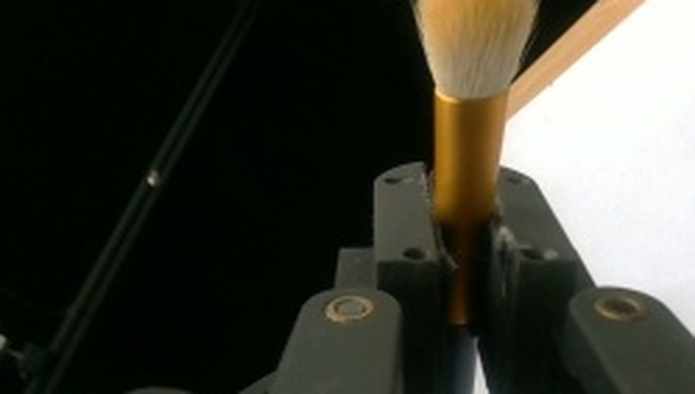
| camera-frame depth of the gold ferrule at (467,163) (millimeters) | 93 |
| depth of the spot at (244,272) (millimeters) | 1283 |
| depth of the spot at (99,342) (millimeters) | 1140 |
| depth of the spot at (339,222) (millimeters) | 1398 |
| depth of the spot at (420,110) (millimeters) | 1565 |
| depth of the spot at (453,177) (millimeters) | 95 |
